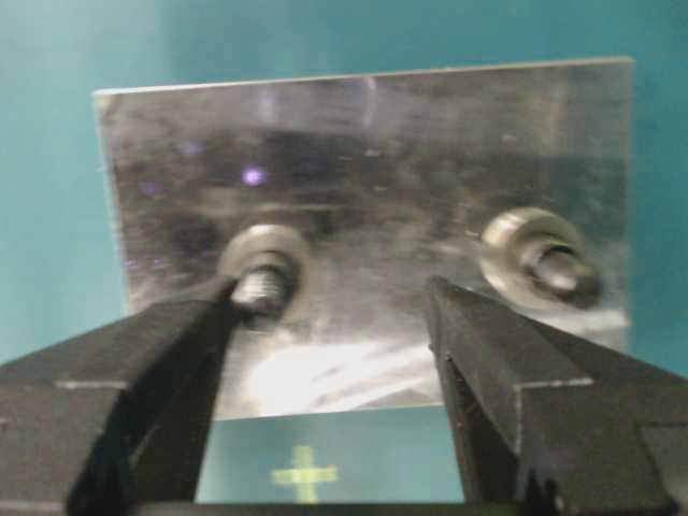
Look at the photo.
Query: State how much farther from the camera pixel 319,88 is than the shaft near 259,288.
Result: 1.5 in
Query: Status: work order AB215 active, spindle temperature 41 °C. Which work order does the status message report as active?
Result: Work order AB215
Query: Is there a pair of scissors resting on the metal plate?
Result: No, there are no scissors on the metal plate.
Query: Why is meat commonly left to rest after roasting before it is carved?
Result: Resting allows the juices to redistribute, so that less liquid is lost when the meat is carved.
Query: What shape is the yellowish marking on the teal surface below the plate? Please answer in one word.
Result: Cross
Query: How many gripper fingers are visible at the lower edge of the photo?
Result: Two gripper fingers are visible.
